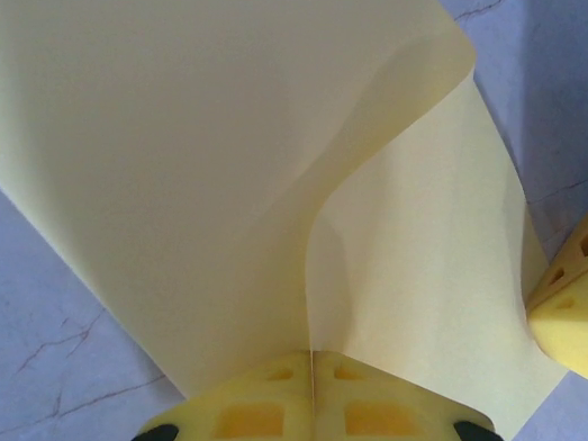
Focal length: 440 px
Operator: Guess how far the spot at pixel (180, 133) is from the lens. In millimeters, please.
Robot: 81 mm
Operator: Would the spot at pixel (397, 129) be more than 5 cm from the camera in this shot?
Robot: yes
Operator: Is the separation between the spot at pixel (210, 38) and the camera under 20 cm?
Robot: yes
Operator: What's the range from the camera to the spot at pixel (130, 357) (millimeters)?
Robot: 81 mm
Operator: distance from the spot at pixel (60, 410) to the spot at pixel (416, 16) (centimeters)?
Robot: 10.7 cm
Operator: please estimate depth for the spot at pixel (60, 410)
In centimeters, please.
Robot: 7.7 cm
